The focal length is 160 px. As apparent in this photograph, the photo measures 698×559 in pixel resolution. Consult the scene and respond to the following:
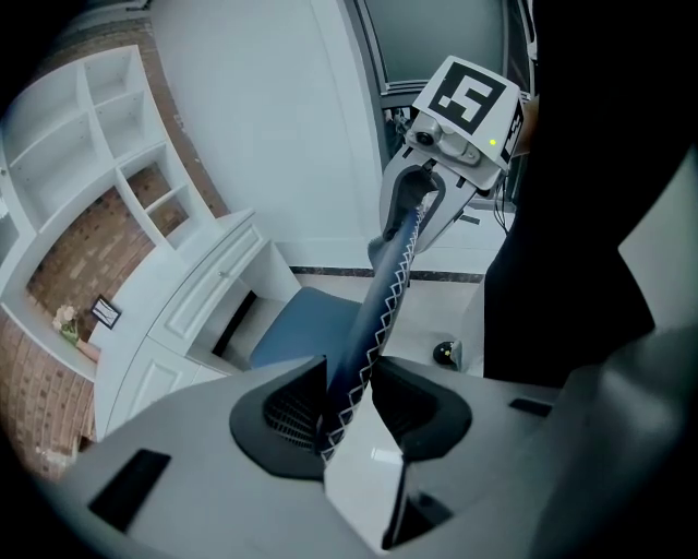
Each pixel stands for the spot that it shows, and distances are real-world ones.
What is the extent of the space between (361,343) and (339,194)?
2.808 feet

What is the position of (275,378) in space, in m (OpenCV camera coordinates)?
(-0.037, 0.051, 0.072)

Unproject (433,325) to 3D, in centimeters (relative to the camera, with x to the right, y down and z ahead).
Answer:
(50.3, 28.3, 87.8)

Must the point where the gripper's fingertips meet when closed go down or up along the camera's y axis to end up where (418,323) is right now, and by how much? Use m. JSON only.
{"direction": "down", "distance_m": 0.220}

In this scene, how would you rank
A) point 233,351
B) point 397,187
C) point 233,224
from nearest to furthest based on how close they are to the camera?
point 397,187, point 233,224, point 233,351

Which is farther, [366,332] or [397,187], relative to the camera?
[397,187]

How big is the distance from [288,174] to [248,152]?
0.290 meters

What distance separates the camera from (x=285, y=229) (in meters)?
1.103

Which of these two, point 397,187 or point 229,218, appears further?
point 229,218

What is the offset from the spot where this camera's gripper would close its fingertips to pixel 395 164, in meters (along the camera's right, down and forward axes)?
(0.049, -0.188, 0.058)

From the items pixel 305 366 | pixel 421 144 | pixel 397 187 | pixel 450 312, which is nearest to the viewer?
pixel 305 366

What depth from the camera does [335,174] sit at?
729mm

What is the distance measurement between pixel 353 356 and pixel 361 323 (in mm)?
22

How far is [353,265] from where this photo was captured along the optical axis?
3.907 ft

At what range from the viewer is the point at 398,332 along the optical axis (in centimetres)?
91.0

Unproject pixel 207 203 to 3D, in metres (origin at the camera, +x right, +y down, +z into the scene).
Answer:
(-1.006, -0.534, 0.913)

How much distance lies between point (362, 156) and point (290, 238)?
2.466 feet

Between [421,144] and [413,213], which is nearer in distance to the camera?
[421,144]

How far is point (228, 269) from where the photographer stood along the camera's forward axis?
1.774ft

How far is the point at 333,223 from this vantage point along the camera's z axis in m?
0.961

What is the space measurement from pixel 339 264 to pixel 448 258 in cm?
75.0

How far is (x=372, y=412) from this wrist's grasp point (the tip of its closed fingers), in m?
0.820

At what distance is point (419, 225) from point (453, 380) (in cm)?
15.4

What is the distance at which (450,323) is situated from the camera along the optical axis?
0.858 metres

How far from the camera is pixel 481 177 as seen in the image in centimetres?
10.8

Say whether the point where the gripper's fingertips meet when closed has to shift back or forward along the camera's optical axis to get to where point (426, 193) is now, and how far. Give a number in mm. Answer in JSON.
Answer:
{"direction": "forward", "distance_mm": 84}

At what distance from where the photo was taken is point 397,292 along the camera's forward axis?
115 millimetres
